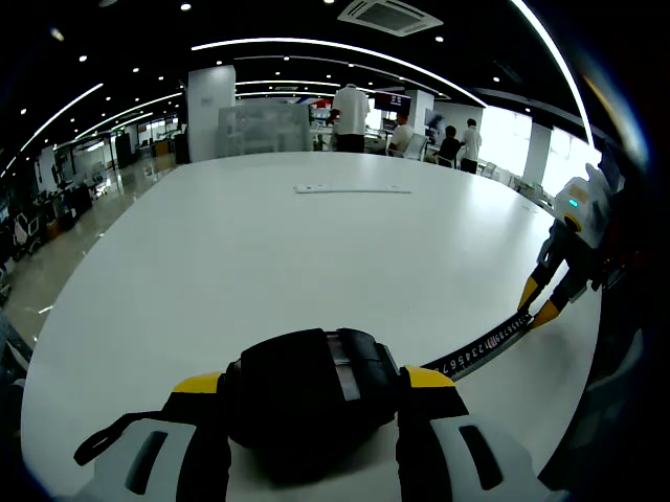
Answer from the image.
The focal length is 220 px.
1. Distance of the spot at pixel 265,230 relative to the spot at pixel 284,246?
(A) 1.6 centimeters
(B) 2.8 centimeters
(C) 4.9 centimeters
(C) 4.9 centimeters
2. What's the camera depth reading for the spot at pixel 453,307?
(A) 19.8 centimeters
(B) 11.8 centimeters
(C) 4.2 centimeters
(D) 7.0 centimeters
(A) 19.8 centimeters
3. Depth estimate for the spot at pixel 302,132, please.
(A) 210.0 centimeters
(B) 106.8 centimeters
(B) 106.8 centimeters
